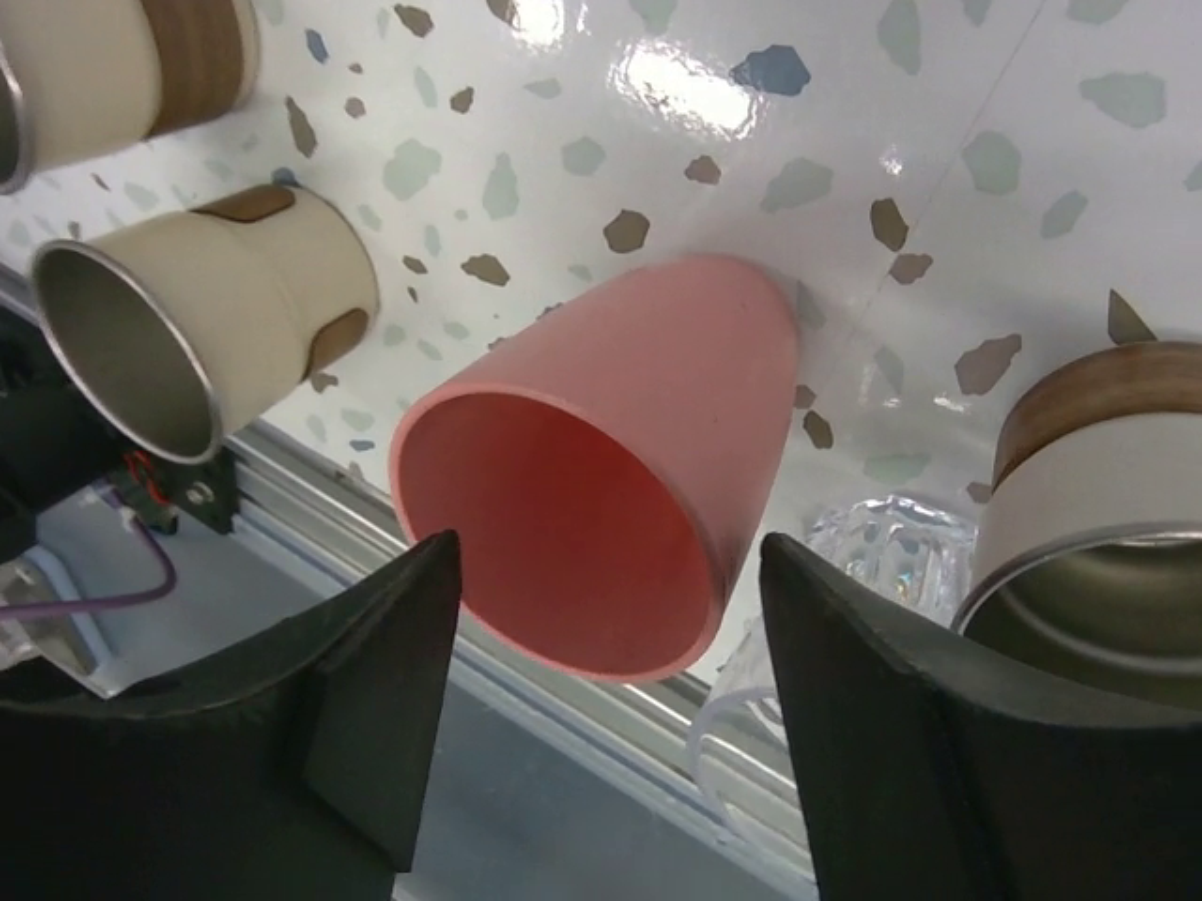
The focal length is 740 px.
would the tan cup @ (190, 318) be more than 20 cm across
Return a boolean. False
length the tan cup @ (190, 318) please About 10.7 cm
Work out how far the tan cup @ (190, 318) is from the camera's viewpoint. About 21.4 cm
